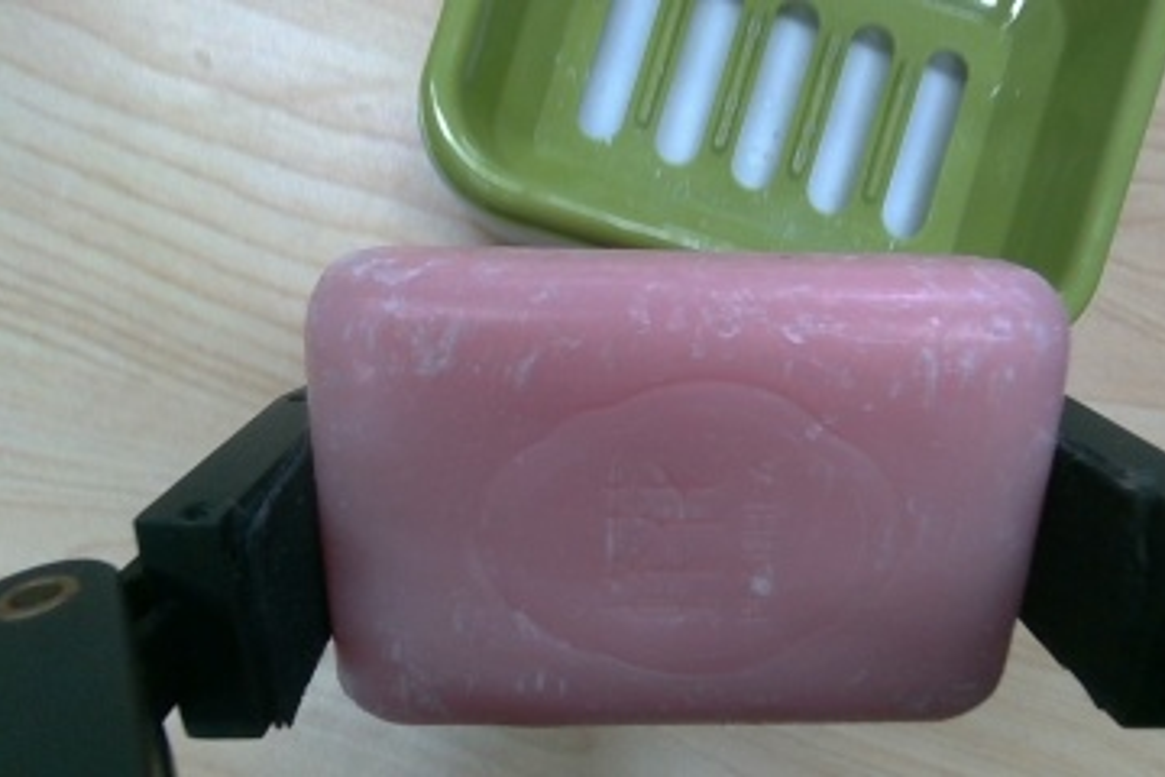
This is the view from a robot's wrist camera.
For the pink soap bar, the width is 5.0cm.
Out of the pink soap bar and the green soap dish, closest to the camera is the pink soap bar.
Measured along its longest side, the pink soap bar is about 7.6cm.
